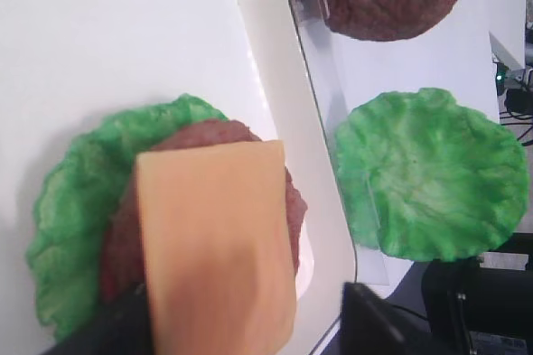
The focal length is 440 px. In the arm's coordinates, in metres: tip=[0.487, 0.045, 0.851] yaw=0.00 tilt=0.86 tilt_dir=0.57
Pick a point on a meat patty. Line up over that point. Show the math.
Meat patty: at (121, 261)
Going straight down, the gripper lands at: (231, 295)
Error right in the picture ≈ -0.020 m
Error up in the picture ≈ 0.009 m
Picture right, in the arm's axes = (cos(yaw), sin(yaw)) = (cos(0.00), sin(0.00)) = (1.000, 0.000)
Picture up, in the arm's axes = (-sin(yaw), cos(yaw)) = (0.000, 1.000)
Move = error right * picture right + error up * picture up = -0.020 * (1.000, 0.000) + 0.009 * (0.000, 1.000) = (-0.020, 0.009) m
New position = tip + move = (0.487, 0.045) + (-0.020, 0.009) = (0.467, 0.054) m
Length of the move = sqrt((-0.020)^2 + 0.009^2) = 0.022 m
Lined up before moving (within 0.02 m)? 0.022 >= 0.02, so no
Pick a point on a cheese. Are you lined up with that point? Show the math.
Cheese: at (219, 266)
Going straight down, the gripper lands at: (231, 295)
Error right in the picture ≈ -0.005 m
Error up in the picture ≈ 0.008 m
Picture right, in the arm's axes = (cos(yaw), sin(yaw)) = (cos(0.00), sin(0.00)) = (1.000, 0.000)
Picture up, in the arm's axes = (-sin(yaw), cos(yaw)) = (0.000, 1.000)
Move = error right * picture right + error up * picture up = -0.005 * (1.000, 0.000) + 0.008 * (0.000, 1.000) = (-0.005, 0.008) m
New position = tip + move = (0.487, 0.045) + (-0.005, 0.008) = (0.482, 0.053) m
Length of the move = sqrt((-0.005)^2 + 0.008^2) = 0.009 m
Lined up (within 0.02 m)? 0.009 < 0.02, so yes
